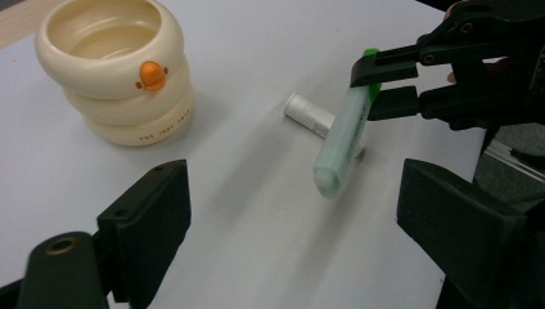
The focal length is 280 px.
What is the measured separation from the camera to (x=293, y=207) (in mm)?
250

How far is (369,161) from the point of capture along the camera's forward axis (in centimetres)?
28.4

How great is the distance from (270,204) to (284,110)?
100 millimetres

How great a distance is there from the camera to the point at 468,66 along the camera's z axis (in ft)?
0.580

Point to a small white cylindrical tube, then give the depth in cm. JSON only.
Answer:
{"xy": [309, 116], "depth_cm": 28.0}

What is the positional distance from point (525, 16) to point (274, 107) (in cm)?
21.0

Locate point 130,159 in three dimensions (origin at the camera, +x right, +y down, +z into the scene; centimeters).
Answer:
(-13.0, 0.4, 25.7)

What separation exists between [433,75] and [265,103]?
230 millimetres

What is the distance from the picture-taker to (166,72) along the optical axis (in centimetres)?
20.6

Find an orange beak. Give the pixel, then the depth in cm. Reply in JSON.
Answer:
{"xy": [152, 76], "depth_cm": 19.5}

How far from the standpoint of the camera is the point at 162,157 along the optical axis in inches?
10.26

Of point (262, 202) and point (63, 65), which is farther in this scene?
point (262, 202)

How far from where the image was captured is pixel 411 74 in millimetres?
165

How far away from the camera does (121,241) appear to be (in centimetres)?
6.2

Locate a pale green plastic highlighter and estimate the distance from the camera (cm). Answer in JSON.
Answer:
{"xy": [342, 138], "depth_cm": 16.1}

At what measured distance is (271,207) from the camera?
24.7cm

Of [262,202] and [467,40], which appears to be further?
[262,202]

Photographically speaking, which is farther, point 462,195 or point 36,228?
point 36,228

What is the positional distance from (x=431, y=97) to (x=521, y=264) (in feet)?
0.495

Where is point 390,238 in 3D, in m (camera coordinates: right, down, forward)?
(0.105, 0.075, 0.245)

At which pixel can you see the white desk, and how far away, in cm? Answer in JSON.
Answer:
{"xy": [257, 245], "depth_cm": 23.0}
